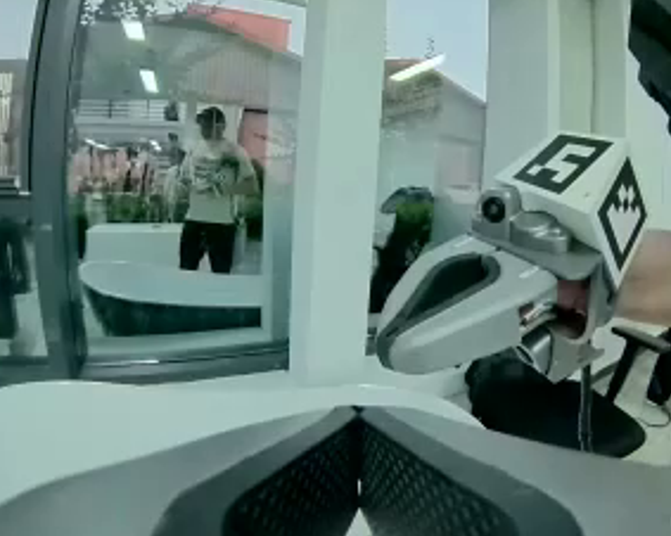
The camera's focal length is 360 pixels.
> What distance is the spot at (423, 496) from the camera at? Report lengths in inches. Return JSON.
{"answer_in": 3.3}
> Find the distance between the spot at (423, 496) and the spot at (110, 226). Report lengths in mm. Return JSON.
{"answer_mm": 1238}
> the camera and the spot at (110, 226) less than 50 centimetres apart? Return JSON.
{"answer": false}
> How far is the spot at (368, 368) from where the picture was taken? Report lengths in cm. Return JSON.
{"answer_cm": 114.0}
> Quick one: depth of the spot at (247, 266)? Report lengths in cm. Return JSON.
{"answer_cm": 131.2}
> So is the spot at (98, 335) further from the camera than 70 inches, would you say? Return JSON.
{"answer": false}
